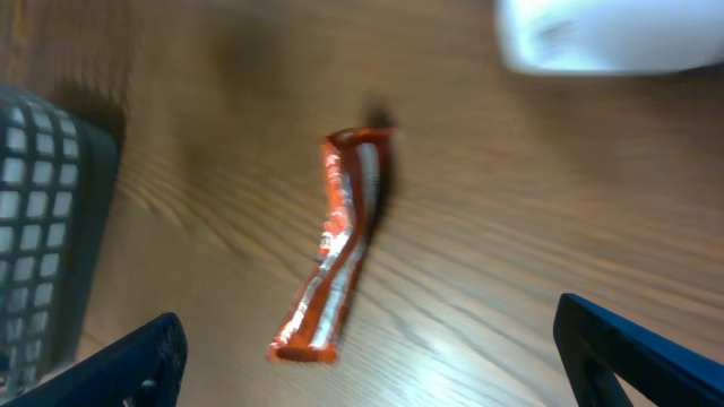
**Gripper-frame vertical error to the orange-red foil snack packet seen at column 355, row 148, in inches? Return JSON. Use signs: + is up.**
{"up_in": 0.2}

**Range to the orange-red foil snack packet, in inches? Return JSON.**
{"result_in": 9.3}

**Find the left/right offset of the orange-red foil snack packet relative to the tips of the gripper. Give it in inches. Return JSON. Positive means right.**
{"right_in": -0.1}

